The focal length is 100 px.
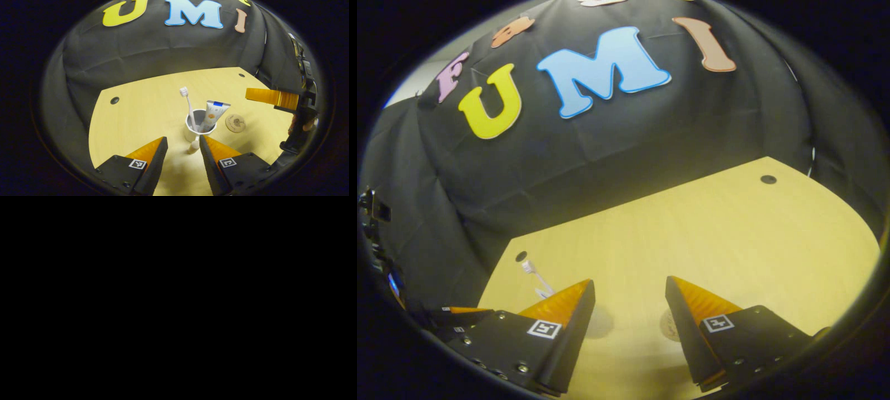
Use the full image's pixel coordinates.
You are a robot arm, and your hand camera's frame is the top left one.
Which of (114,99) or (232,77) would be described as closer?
(114,99)

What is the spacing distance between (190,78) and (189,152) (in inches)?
17.97

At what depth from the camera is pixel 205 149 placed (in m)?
0.097

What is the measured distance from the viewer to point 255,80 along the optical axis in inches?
21.14

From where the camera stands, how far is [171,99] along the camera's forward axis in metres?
0.431

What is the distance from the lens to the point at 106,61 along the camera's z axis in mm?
450

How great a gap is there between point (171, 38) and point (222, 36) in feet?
1.199

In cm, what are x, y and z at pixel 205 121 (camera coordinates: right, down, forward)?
(7.0, 6.1, 19.8)

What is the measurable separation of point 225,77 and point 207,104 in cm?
51.4

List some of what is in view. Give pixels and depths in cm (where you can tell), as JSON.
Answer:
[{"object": "cup", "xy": [194, 130]}, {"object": "brush", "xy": [192, 118], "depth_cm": 21.8}]

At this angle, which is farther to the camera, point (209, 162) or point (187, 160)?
point (187, 160)

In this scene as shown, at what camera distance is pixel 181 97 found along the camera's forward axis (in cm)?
43.6

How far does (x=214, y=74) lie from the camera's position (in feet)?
1.922

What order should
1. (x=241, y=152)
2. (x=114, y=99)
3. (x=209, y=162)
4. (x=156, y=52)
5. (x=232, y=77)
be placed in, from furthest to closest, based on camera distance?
(x=232, y=77)
(x=156, y=52)
(x=114, y=99)
(x=241, y=152)
(x=209, y=162)

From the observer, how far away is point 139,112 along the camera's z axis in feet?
1.234

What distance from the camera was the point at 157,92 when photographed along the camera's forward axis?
463mm

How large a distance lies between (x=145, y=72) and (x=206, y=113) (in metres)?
0.529

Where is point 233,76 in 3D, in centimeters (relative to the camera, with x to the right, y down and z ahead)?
(42.7, -17.6, 56.9)
